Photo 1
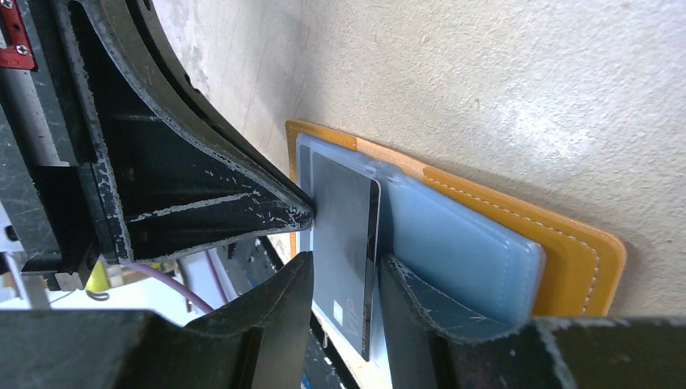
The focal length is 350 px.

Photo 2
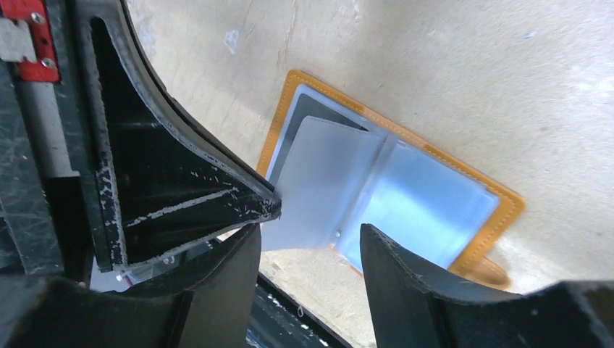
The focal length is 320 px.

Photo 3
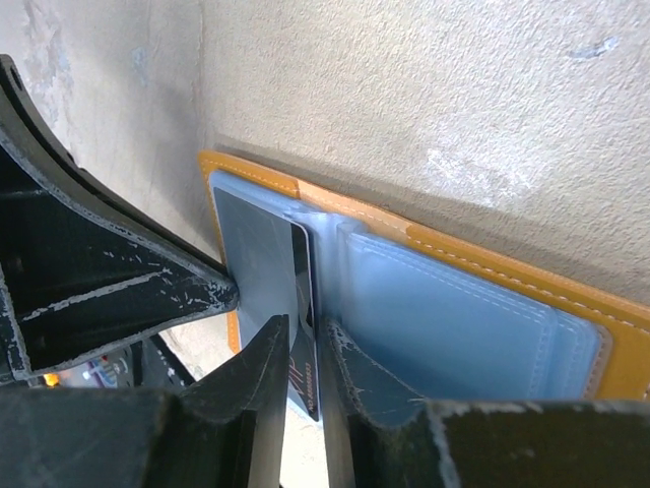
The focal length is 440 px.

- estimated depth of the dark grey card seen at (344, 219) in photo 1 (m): 0.154
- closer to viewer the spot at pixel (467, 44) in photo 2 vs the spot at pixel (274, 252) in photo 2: spot at pixel (467, 44) in photo 2
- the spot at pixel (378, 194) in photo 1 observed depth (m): 0.130
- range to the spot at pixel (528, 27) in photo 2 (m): 0.142
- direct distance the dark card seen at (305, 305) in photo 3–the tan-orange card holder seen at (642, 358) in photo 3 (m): 0.091
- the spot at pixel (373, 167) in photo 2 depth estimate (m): 0.197
